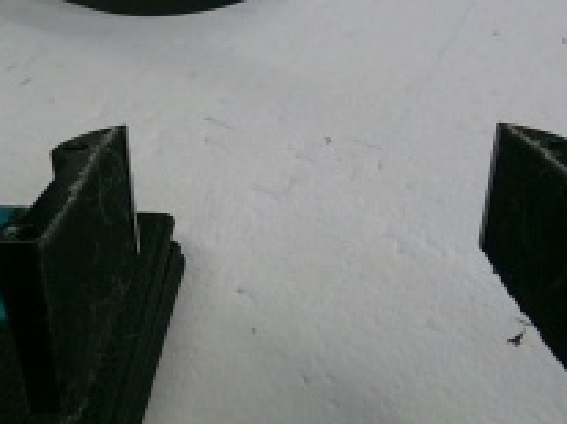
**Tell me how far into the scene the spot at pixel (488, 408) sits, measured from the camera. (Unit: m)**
0.147 m.

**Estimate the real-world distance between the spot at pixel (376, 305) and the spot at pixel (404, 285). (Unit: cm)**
1.0 cm.

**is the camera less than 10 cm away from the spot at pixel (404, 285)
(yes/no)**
No.

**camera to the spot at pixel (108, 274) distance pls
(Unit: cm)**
9.6 cm.

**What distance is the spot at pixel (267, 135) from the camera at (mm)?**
212 mm.

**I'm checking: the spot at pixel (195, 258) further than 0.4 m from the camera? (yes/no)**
No.

